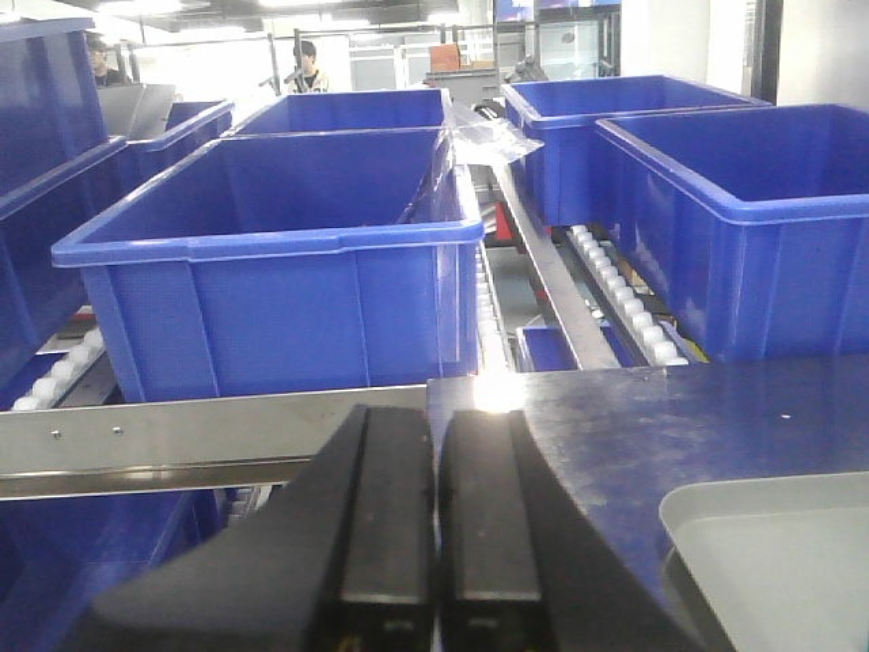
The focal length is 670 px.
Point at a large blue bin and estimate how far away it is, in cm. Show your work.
Pixel: (273, 265)
Endpoints: (83, 276), (474, 250)
Span in pixels = √((474 - 83)² + (276 - 250)²) = 392 px
True span ≈ 32.8 cm
Depth = focal length × true span / span in pixels = 670 × 32.8 / 392 = 56.1 cm
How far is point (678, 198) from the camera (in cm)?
67.0
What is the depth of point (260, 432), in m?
0.622
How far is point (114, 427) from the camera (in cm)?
62.3
